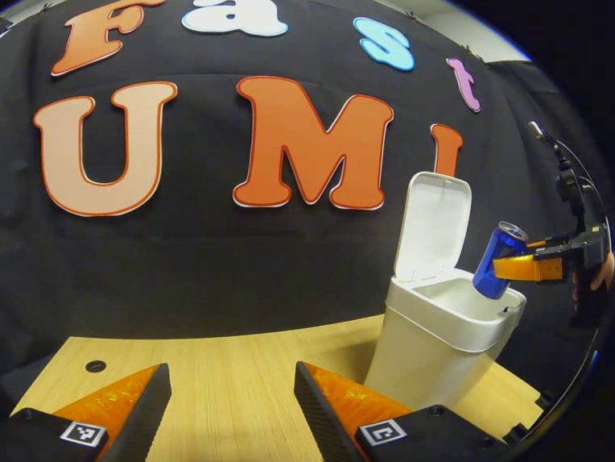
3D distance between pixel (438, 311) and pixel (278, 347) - 40cm
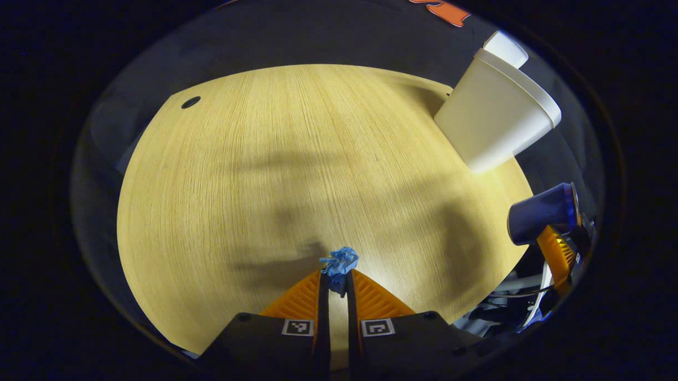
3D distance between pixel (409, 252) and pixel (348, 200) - 10cm
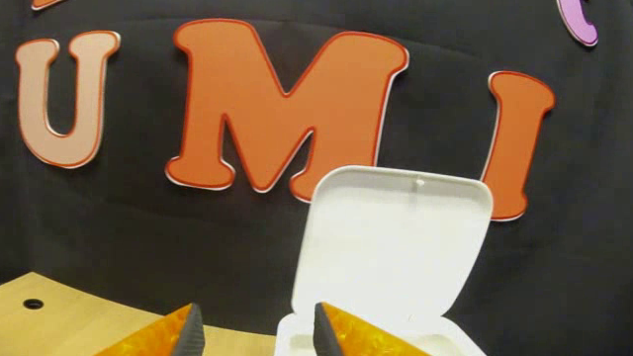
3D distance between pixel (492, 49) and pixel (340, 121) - 33cm
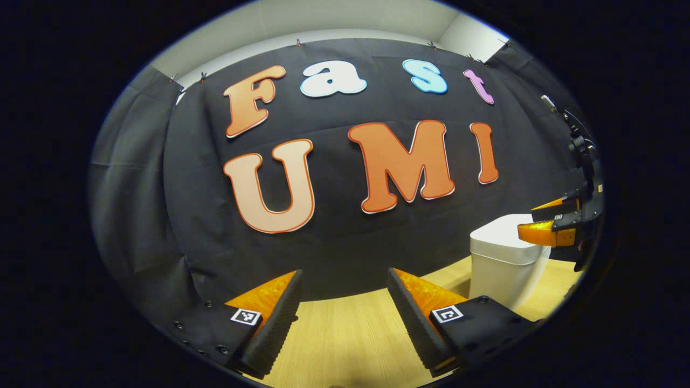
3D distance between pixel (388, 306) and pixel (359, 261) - 22cm
